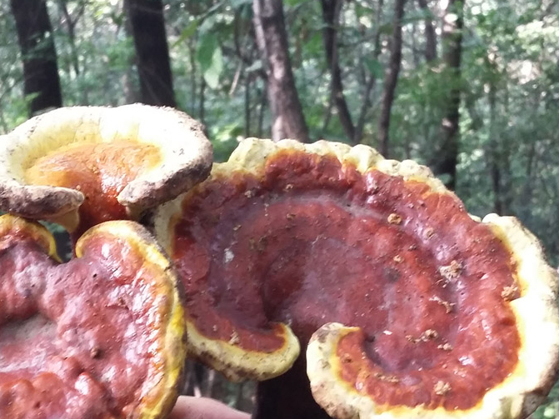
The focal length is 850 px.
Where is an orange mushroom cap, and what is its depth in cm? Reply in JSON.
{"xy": [11, 360], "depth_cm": 20.7}
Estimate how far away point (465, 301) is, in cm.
23.3
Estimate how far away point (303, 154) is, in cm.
25.7
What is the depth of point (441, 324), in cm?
23.0
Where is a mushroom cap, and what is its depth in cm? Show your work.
Position in the image: (366, 289)
Opposite edges: (166, 206), (556, 372)
Size in pixels = sqrt((556 - 166)^2 + (372 - 206)^2) = 424 px
Actual size ≈ 11.8 cm
Depth = focal length * actual size / size in pixels = 850 * 11.8 / 424 = 23.7 cm
